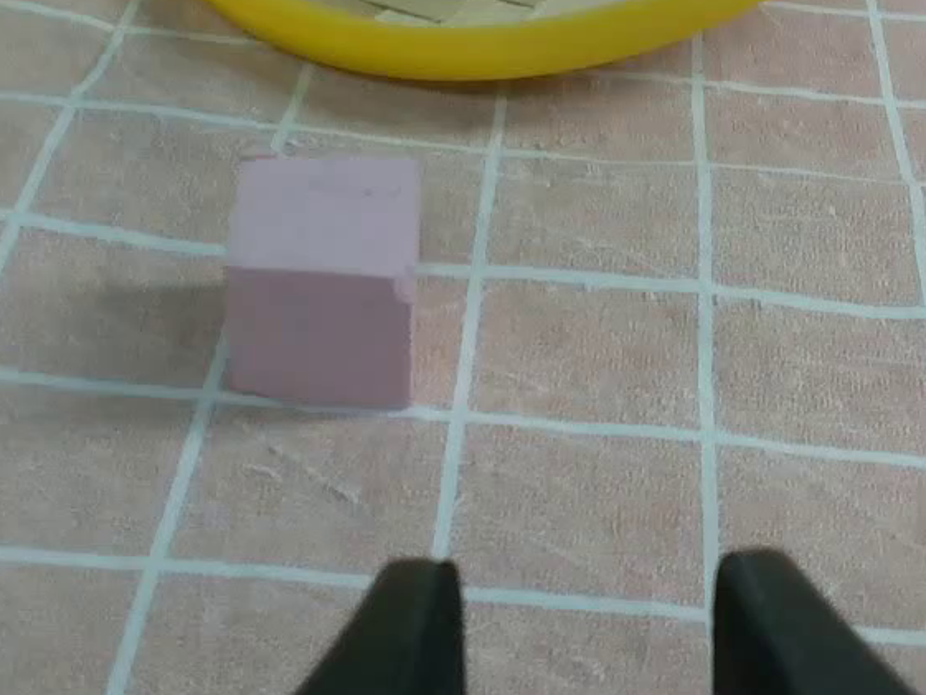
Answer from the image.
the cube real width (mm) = 33
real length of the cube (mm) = 47
